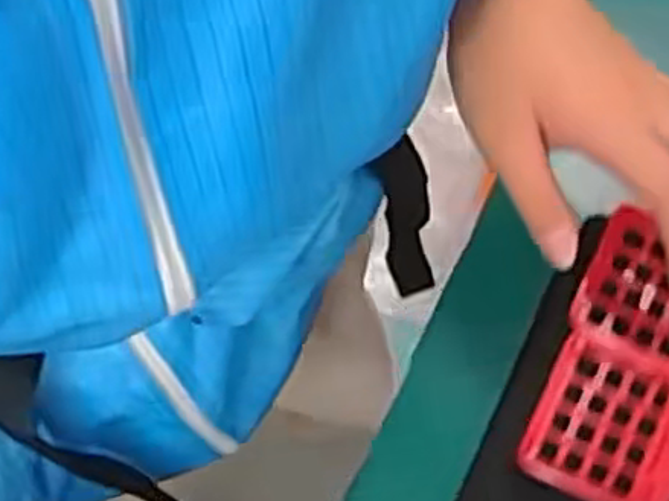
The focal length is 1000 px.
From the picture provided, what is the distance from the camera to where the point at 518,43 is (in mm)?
369

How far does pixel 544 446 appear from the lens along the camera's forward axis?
1.341 ft

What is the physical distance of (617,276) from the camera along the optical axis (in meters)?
0.421

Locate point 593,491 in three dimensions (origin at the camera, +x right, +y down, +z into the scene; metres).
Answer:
(0.106, 0.098, 0.395)

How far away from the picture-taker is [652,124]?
0.365 metres

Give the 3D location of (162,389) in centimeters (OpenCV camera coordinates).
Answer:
(-6.1, 5.1, 38.0)

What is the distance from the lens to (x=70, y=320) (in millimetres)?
258

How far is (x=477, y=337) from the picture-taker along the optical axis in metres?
0.474

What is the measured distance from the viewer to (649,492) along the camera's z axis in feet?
1.292

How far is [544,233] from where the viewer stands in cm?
37.7

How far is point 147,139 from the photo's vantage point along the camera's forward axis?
224mm

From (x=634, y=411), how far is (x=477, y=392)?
3.14 inches

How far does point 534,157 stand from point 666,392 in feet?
0.391

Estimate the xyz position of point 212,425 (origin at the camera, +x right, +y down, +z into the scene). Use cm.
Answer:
(-4.6, 7.0, 40.8)

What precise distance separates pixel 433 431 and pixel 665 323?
12.1cm
